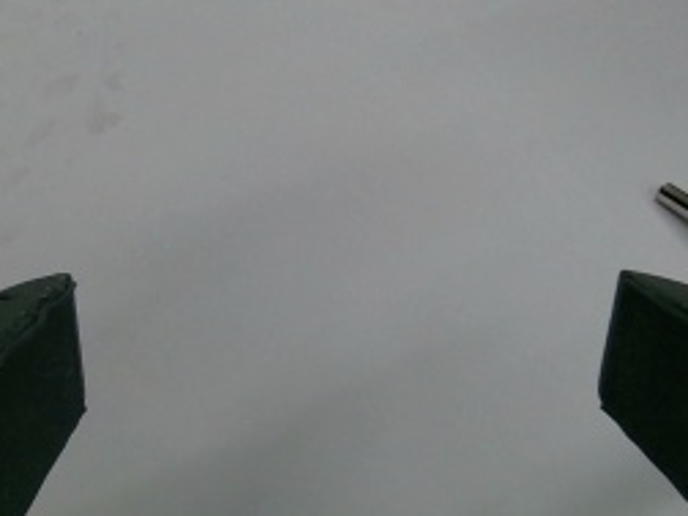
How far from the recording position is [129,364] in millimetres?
152

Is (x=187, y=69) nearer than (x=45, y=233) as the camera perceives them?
No

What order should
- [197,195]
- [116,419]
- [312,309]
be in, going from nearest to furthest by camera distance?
[116,419], [312,309], [197,195]

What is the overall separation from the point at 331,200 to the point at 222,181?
0.04 meters

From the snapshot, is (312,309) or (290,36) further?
(290,36)

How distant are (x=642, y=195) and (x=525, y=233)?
0.133ft

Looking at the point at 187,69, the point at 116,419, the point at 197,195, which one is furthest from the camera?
the point at 187,69

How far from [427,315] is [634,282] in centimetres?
7.5

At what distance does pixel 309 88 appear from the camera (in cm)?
22.0

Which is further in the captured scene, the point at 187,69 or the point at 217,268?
the point at 187,69

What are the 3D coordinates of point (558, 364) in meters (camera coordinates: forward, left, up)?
(0.157, -0.054, -0.027)

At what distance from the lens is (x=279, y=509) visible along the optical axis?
0.434ft

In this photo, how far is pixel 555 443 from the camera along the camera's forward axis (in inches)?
5.67

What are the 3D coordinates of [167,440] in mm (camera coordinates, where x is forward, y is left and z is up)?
(140, 43, -45)

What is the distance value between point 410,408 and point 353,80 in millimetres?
128

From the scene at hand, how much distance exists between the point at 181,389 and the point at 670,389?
0.11 metres

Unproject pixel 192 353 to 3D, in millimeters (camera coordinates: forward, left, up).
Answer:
(154, 41, -26)

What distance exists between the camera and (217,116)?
21.0 cm

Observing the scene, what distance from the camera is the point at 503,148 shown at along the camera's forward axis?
0.664 feet

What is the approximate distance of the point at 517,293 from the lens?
169mm

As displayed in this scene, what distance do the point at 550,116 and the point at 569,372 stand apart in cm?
9.7

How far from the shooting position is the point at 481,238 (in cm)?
18.0

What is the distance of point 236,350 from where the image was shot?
0.15m
